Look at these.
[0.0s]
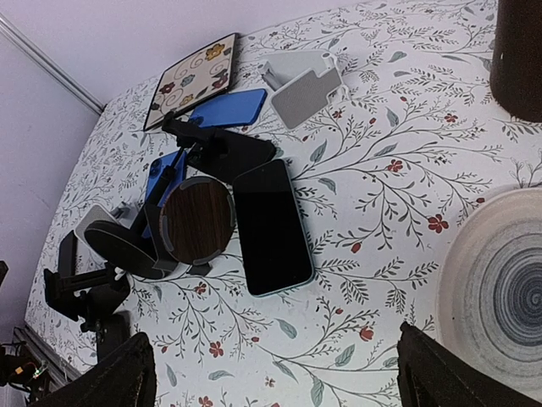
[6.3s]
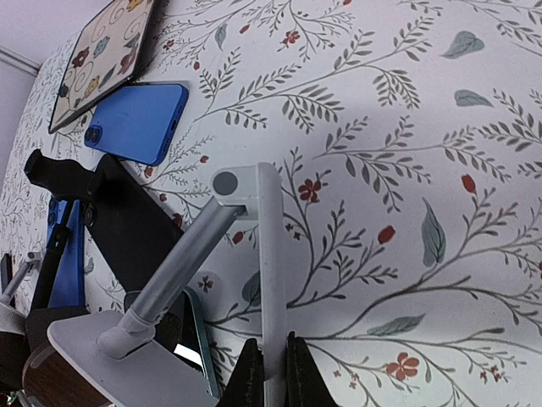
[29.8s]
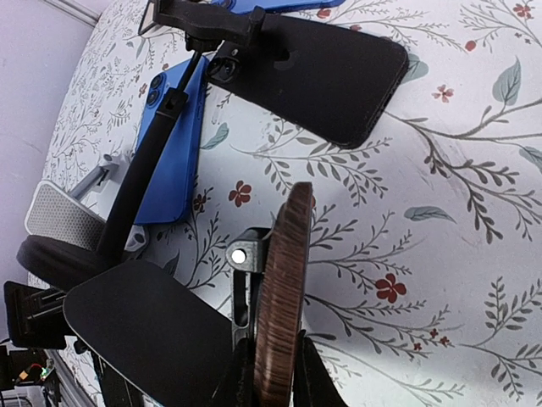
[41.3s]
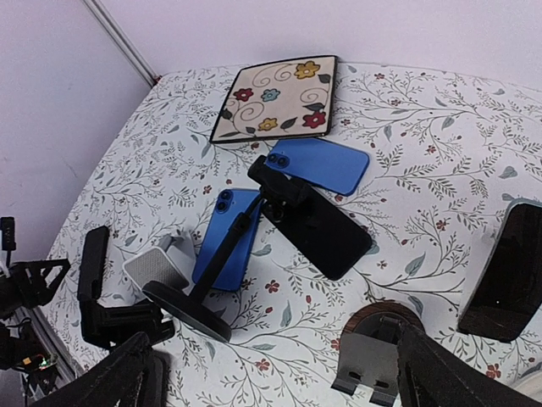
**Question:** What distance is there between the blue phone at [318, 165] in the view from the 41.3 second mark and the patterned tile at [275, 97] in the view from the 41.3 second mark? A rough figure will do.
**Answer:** 0.18 m

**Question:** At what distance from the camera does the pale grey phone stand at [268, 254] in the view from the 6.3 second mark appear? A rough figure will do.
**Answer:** 0.09 m

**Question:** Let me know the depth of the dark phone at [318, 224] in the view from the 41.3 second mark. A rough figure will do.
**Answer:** 0.35 m

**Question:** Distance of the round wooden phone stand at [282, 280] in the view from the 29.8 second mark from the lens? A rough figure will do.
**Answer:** 0.07 m

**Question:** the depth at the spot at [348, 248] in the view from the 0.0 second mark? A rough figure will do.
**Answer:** 0.26 m

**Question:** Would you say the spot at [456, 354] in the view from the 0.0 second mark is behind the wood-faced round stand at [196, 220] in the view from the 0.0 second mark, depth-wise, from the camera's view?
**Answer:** no

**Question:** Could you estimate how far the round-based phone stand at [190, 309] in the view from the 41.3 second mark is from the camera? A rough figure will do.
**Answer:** 0.25 m

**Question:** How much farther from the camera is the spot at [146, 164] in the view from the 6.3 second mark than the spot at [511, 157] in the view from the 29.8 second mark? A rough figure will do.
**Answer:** 0.11 m

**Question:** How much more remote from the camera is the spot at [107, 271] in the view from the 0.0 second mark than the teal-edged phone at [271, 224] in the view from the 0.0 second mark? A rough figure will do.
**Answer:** 0.06 m

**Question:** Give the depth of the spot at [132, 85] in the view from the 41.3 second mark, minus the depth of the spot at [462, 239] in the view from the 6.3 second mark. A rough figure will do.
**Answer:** 0.62 m

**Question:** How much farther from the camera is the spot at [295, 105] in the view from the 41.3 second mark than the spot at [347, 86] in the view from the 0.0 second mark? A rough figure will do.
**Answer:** 0.11 m

